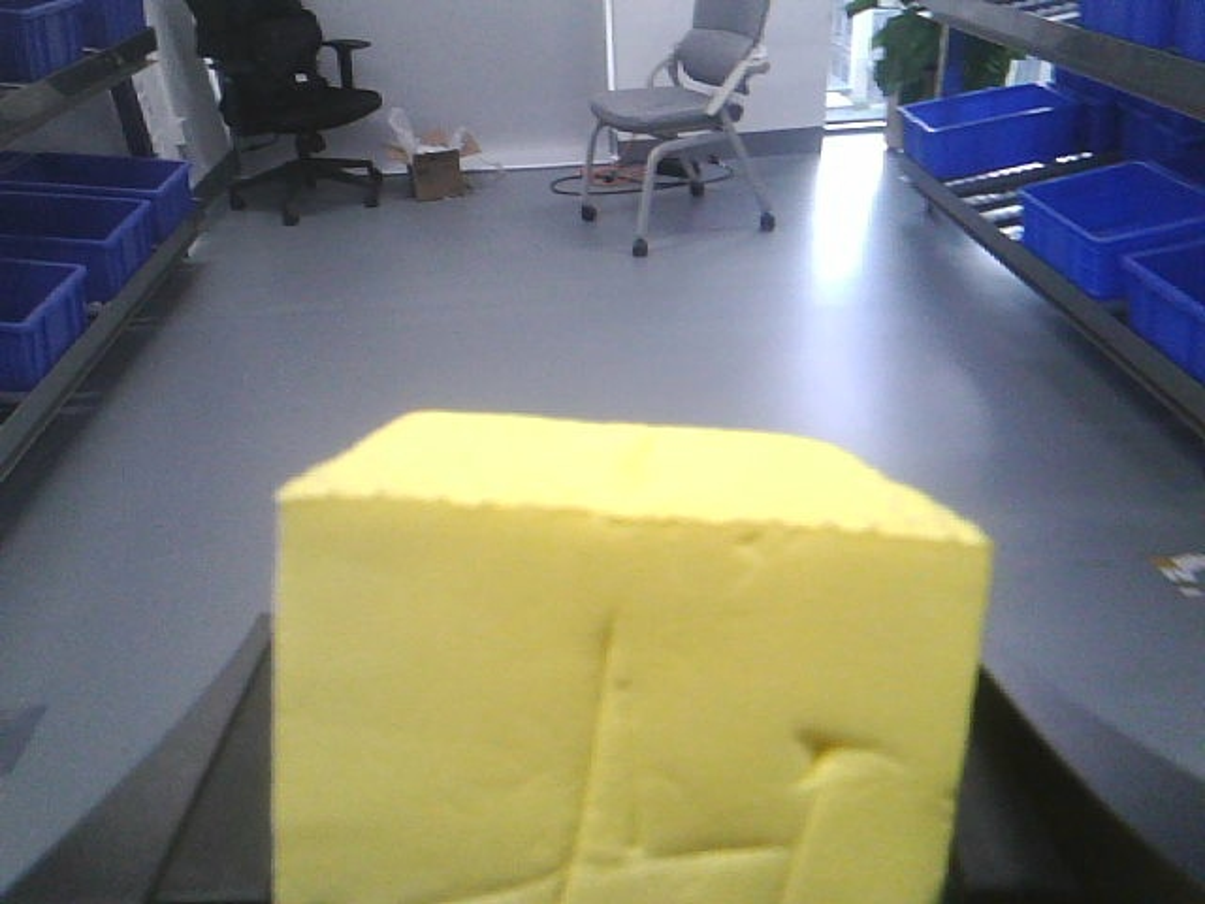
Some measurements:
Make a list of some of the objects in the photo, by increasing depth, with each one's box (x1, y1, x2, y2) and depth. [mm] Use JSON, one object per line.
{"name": "metal shelf rack", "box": [0, 28, 198, 484], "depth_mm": 2090}
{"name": "blue plastic bin", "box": [0, 258, 87, 392], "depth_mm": 2154}
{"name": "blue plastic bin", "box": [1019, 162, 1205, 299], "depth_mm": 2356}
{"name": "blue plastic bin", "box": [0, 190, 151, 301], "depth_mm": 2598}
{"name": "blue plastic bin", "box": [0, 153, 194, 243], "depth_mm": 2793}
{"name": "blue plastic bin", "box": [902, 85, 1081, 179], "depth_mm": 2889}
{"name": "gray office chair", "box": [582, 0, 776, 258], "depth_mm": 3181}
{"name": "cardboard box", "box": [410, 149, 467, 202], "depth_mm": 3782}

